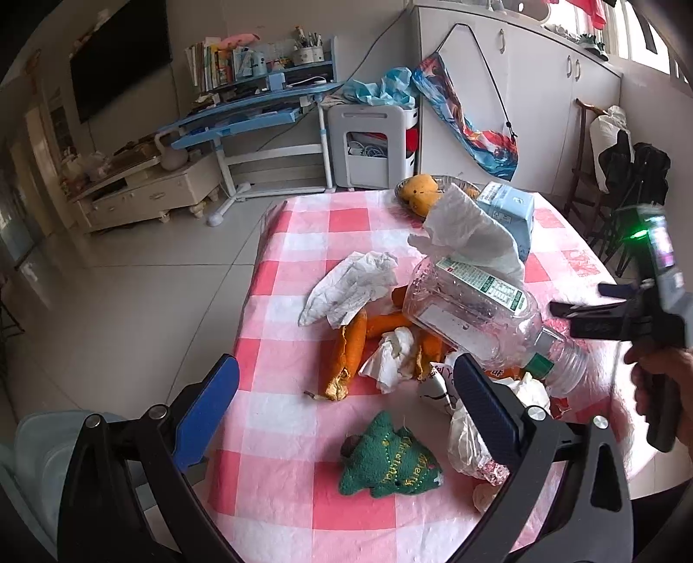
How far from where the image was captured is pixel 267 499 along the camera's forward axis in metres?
0.133

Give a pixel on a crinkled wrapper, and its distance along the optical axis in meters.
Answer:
(469, 446), 0.117 meters

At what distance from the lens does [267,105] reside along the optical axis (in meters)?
0.865

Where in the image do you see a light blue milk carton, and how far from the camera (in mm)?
(509, 208), 155 mm

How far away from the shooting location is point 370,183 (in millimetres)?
1197

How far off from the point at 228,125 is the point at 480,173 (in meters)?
1.132

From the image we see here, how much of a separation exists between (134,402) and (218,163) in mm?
1226

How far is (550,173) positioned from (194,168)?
1891mm

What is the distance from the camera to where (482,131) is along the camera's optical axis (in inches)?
37.05

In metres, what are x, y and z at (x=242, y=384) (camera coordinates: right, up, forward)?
(-0.086, -0.086, 0.202)

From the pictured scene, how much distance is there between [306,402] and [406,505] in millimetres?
110

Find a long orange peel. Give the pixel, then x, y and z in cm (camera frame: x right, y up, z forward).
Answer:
[348,360], at (0.3, -6.0, 19.7)

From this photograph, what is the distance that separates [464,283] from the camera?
0.572 feet

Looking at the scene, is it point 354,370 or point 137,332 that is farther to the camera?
point 137,332

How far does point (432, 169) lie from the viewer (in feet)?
3.781

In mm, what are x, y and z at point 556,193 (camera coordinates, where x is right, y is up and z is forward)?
(1188, 493, 1086)

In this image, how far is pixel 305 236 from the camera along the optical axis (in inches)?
13.48

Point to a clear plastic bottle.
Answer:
(471,321)

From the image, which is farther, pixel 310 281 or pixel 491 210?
pixel 310 281

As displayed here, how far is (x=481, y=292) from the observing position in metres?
0.171

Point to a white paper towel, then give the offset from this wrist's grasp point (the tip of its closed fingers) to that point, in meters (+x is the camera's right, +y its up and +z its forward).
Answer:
(471, 237), offset (0.090, 0.066, 0.042)

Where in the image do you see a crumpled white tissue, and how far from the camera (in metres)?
(350,288), 0.262 metres

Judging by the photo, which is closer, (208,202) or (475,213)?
(475,213)
